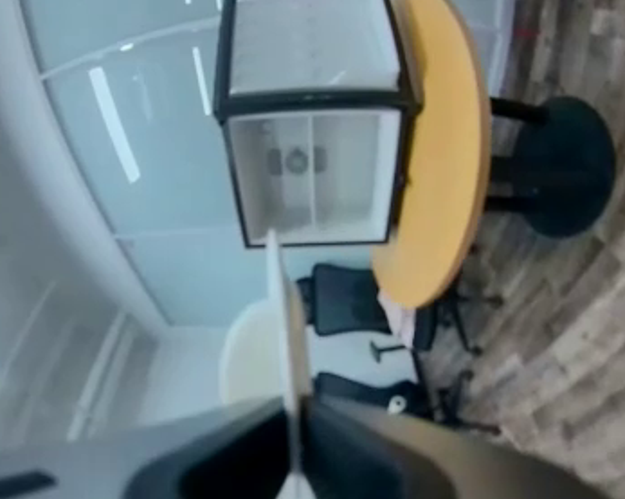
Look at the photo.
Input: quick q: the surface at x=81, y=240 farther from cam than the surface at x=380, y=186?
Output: yes
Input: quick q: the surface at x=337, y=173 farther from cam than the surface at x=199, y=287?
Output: no
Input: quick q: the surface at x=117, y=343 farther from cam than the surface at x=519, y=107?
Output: yes
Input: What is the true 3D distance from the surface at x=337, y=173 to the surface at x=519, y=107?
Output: 0.80 m
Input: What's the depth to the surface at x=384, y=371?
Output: 1.78 m
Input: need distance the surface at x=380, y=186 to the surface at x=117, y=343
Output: 2.49 m
